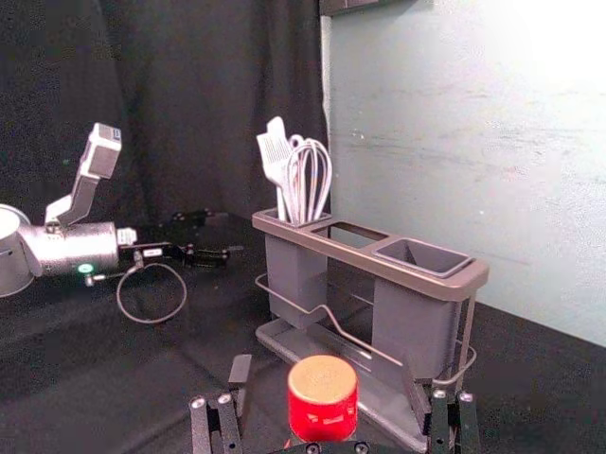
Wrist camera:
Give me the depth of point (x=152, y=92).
I'd estimate 821 mm.
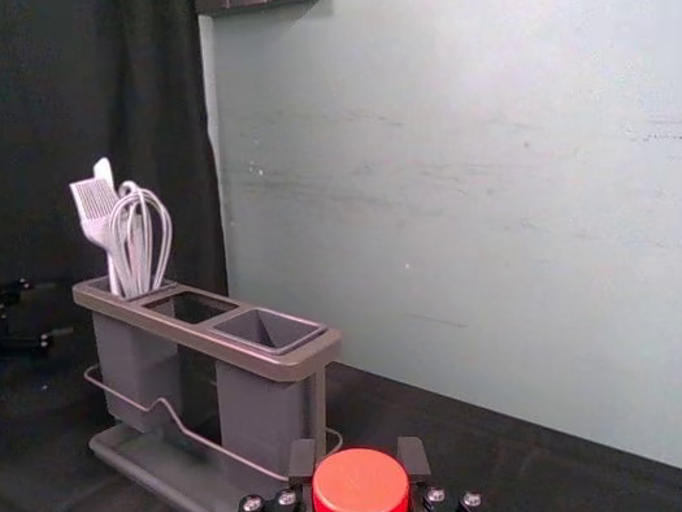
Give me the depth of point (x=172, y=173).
I'd estimate 999 mm.
